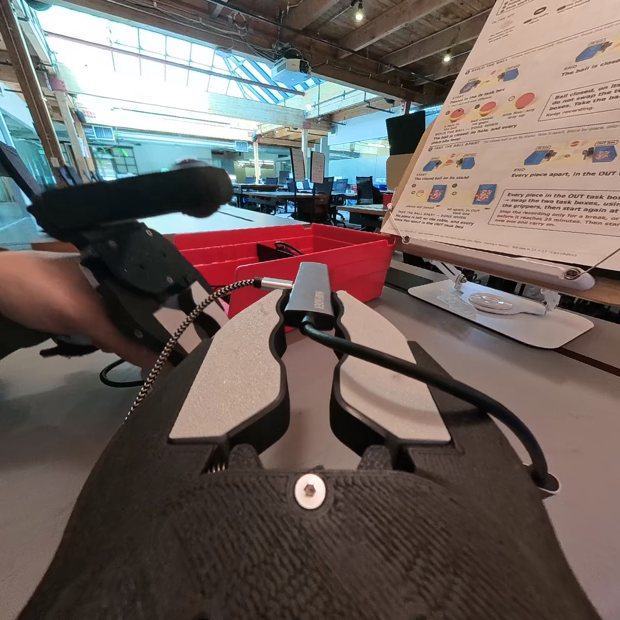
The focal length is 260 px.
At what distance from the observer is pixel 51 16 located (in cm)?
386.2

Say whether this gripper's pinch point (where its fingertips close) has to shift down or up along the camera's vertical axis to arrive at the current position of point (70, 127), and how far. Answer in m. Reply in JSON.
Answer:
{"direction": "up", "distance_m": 3.490}

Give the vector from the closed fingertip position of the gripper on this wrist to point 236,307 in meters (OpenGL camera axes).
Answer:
(-0.076, -0.005, -0.125)

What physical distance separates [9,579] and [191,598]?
177mm

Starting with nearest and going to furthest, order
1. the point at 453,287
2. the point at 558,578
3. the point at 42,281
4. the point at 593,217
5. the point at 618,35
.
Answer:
1. the point at 558,578
2. the point at 42,281
3. the point at 593,217
4. the point at 618,35
5. the point at 453,287

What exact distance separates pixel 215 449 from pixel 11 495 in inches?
7.97

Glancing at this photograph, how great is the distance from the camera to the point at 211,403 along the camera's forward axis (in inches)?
2.80

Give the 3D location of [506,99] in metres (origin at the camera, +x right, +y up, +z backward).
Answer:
(0.263, 0.281, -0.348)

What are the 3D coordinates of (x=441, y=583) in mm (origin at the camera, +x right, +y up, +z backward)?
(20, -42, -40)

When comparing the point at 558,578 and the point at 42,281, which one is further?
the point at 42,281

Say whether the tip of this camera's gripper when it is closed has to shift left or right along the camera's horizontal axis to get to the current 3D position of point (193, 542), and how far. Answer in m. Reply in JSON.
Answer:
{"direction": "left", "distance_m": 0.020}

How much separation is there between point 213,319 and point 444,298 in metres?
0.387

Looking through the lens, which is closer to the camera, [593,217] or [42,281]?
[42,281]

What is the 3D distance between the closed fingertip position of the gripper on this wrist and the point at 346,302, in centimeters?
3.4

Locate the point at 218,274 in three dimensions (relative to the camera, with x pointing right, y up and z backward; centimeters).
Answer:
(-15.7, 6.1, -44.7)

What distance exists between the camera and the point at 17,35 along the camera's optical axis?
3.214 meters

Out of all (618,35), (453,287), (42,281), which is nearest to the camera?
(42,281)

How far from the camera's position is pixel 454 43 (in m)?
4.549

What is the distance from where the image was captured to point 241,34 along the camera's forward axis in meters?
4.268

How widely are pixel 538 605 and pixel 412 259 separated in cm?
254.2

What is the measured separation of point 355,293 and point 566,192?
0.852 feet

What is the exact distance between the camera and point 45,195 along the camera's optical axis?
0.515 feet

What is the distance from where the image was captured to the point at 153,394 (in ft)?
0.240

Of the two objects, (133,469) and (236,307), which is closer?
(133,469)

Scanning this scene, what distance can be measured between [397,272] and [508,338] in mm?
295

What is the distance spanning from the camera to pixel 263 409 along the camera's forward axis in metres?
0.070

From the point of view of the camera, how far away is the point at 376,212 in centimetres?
198.8
